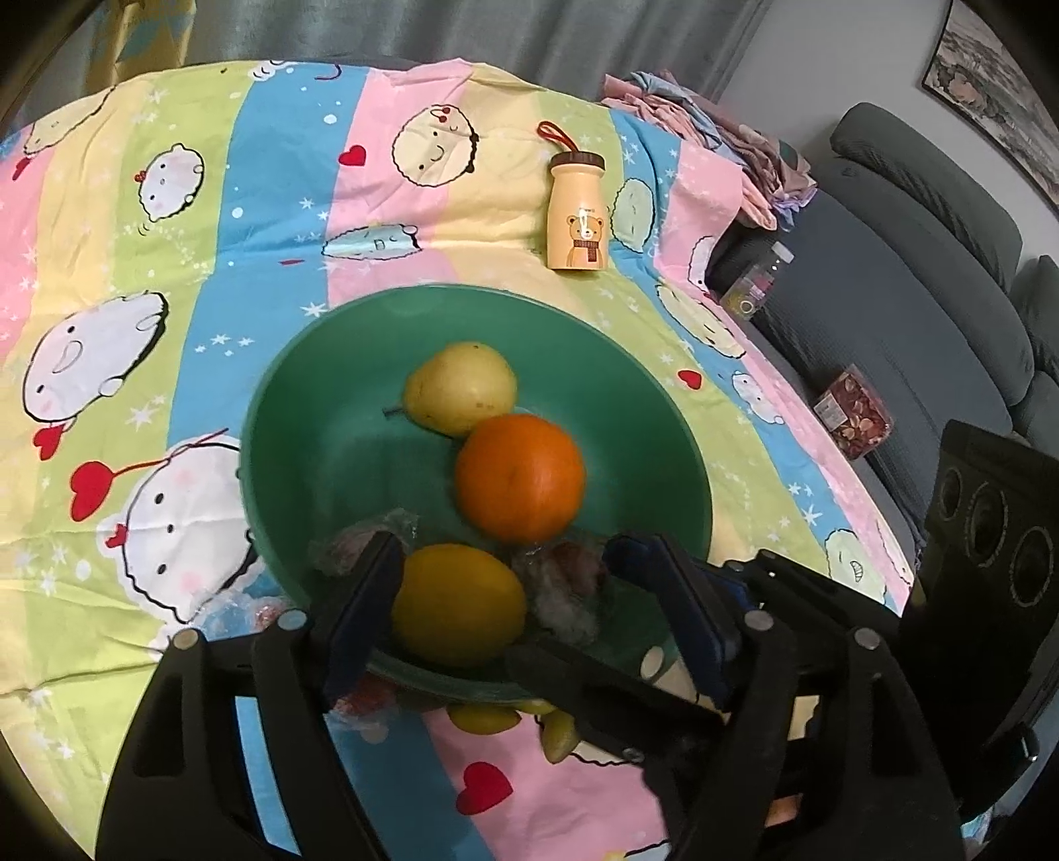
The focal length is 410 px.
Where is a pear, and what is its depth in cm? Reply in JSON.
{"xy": [461, 386], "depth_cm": 21.3}
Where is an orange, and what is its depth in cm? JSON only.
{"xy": [520, 485], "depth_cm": 17.4}
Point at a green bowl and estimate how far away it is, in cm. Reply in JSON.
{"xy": [318, 411], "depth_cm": 18.8}
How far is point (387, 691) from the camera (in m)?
0.13
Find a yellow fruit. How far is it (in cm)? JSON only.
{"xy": [457, 603], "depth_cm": 14.0}
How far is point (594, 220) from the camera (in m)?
0.39
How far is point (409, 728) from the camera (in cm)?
13.8
